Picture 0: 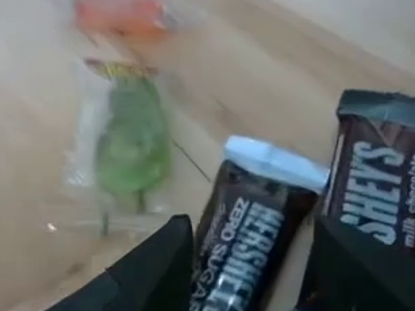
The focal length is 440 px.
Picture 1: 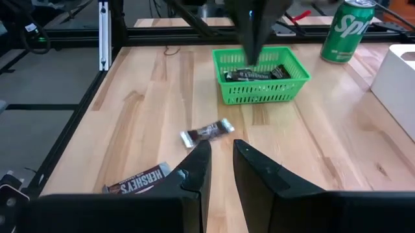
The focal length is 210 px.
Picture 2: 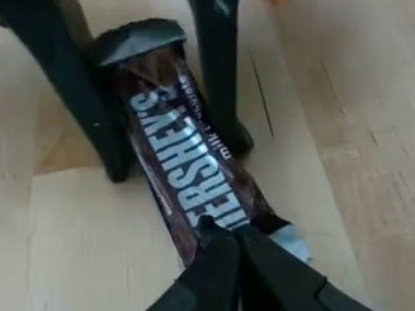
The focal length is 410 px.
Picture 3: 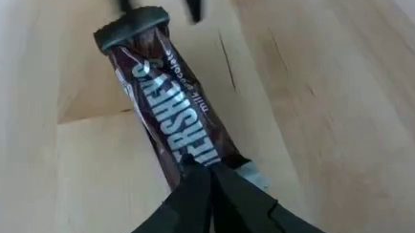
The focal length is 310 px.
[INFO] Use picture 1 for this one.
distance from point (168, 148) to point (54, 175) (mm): 154
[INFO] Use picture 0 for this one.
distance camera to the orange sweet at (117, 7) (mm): 195
